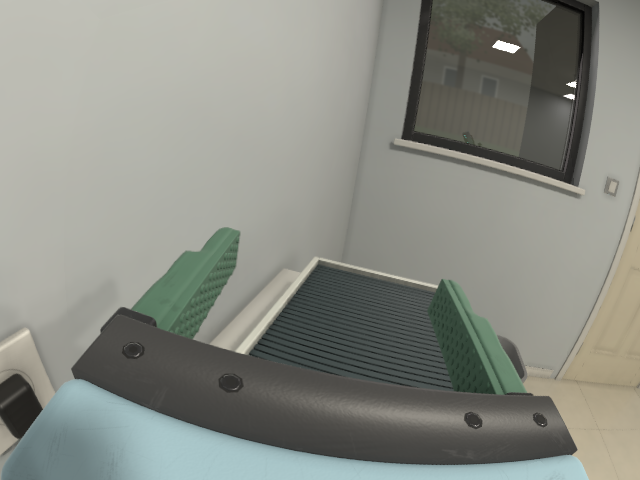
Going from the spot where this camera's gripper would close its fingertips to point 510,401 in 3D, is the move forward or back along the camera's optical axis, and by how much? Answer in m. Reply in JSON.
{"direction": "back", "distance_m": 0.089}

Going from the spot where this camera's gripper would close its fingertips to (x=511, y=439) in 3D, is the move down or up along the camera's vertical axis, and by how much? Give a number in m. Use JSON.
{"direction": "down", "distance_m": 0.027}

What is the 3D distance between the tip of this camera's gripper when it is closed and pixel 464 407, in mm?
97

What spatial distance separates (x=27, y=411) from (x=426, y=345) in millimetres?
444

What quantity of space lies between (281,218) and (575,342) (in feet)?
6.193

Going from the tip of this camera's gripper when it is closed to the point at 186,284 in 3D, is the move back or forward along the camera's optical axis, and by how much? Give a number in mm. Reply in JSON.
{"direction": "back", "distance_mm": 53}

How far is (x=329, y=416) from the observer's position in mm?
53

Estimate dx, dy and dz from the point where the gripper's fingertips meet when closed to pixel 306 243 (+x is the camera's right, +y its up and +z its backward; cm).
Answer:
(-4.8, 0.6, -77.9)

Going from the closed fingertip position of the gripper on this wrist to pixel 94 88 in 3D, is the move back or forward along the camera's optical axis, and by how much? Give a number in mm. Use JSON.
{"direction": "forward", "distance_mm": 39}

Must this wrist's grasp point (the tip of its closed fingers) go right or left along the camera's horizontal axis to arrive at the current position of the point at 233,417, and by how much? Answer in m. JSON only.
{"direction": "left", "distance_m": 0.024}

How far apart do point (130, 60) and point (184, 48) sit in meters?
0.075

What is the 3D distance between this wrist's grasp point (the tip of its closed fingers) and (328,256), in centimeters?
116.6

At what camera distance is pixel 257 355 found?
35.4 centimetres

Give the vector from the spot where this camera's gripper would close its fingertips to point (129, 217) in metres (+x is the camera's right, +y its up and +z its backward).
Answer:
(-0.188, 0.037, -0.118)

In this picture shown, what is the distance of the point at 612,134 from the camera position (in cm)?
110.0

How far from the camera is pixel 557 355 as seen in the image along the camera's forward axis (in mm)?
1509

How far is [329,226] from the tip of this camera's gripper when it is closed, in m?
1.047

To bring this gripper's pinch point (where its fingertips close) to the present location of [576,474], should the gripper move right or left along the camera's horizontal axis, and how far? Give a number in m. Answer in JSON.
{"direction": "right", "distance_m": 0.046}

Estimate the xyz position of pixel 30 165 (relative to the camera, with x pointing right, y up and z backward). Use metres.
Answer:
(-0.197, 0.051, -0.156)

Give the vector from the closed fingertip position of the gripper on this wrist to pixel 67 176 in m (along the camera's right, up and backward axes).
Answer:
(-0.199, 0.064, -0.039)
